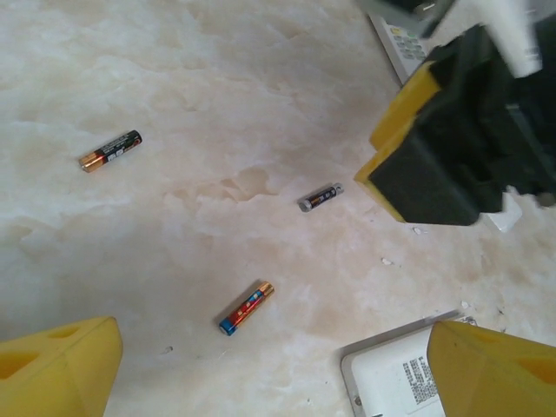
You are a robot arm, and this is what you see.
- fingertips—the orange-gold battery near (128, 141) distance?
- 19.0 cm.
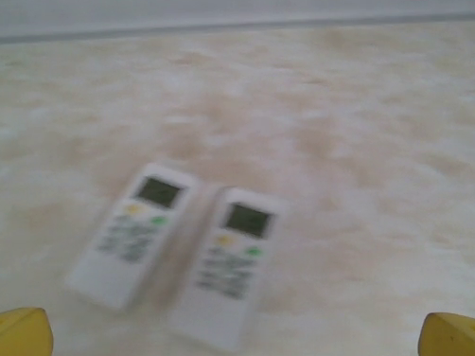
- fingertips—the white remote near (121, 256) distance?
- 21.1 cm.
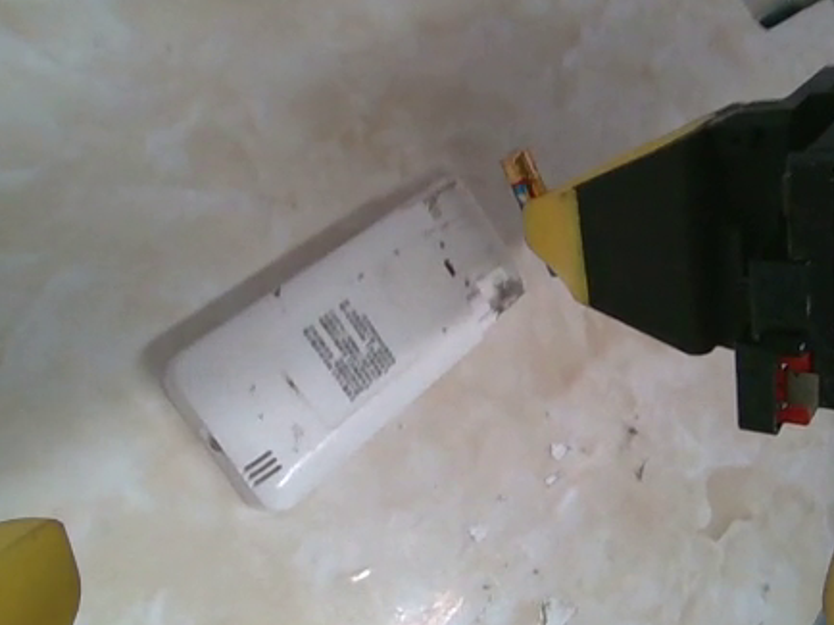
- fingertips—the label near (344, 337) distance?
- 13.9 cm.
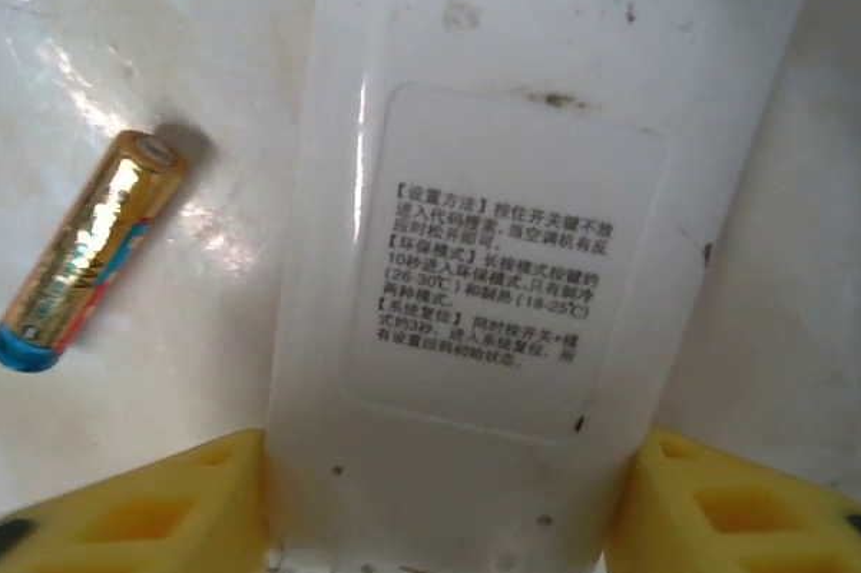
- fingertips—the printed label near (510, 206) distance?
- 4.8 cm.
